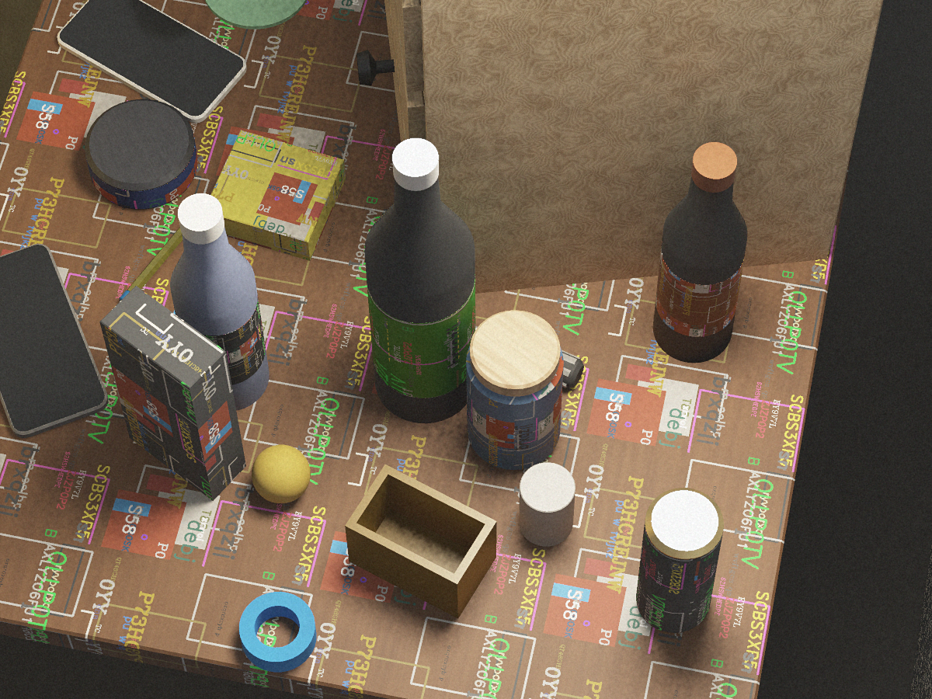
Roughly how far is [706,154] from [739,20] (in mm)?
103

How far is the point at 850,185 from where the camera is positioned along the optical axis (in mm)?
3086

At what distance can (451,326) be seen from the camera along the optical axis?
186.2 cm

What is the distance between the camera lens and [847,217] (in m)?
3.065

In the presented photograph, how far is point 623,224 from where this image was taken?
1.965 m

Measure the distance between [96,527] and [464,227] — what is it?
359 millimetres

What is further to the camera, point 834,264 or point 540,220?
point 834,264

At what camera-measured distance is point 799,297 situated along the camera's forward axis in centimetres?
202.6

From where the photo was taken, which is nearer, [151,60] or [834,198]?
[834,198]

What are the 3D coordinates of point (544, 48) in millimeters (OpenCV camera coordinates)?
(52, -199, 1760)

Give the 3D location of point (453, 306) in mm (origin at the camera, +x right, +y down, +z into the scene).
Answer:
(-9, -30, 1839)

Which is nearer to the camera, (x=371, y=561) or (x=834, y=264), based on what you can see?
(x=371, y=561)

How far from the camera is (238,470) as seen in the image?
195.0cm

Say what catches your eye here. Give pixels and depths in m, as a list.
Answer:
- pencil (156,262): 2.036 m
- cylinder (547,504): 1.878 m

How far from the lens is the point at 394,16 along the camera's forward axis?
1918 mm

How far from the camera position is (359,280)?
203.6 centimetres

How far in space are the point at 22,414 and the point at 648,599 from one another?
0.487 meters

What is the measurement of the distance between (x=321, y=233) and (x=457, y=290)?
25.6 centimetres
